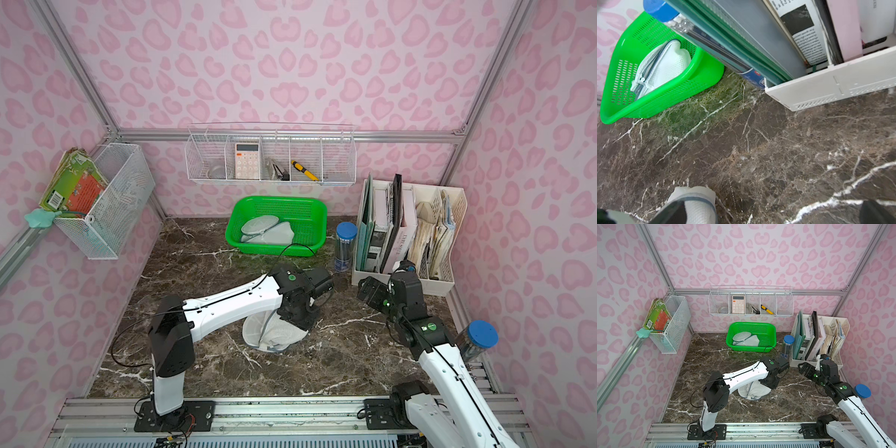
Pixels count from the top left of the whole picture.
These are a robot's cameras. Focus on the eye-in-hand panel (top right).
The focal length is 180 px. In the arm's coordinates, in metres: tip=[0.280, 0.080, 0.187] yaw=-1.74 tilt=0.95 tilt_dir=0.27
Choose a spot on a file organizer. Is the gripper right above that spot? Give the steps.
File organizer: pixel (878, 78)
Spot straight below the gripper: (840, 195)
Offset right in the picture: about 0.066 m
Offset up in the picture: about 0.122 m
Picture right, in the arm's axes = (cos(yaw), sin(yaw)) = (cos(-1.74), sin(-1.74)) = (-0.168, -0.986)
Picture up, in the arm's axes = (-sin(yaw), cos(yaw)) = (0.986, -0.168)
Move = offset right * picture right + offset up * picture up = 0.066 * (-0.168, -0.986) + 0.122 * (0.986, -0.168) = (0.109, -0.086) m
New position = tip + move = (0.280, 0.080) + (0.109, -0.086) = (0.389, -0.006) m
Length of the move = sqrt(0.109^2 + (-0.086)^2) = 0.139 m
Lined up (within 0.02 m)? 0.139 >= 0.02, so no
